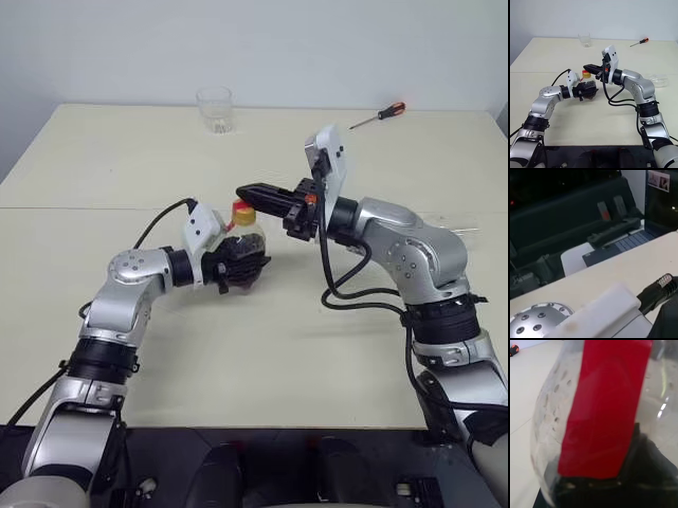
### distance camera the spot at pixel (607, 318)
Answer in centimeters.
13.4 centimeters

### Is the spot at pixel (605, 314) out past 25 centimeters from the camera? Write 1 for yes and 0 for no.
0

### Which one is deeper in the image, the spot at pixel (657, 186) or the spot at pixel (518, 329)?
The spot at pixel (657, 186)

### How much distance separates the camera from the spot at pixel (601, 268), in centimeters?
70.5 centimeters

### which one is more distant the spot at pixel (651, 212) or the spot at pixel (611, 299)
The spot at pixel (651, 212)

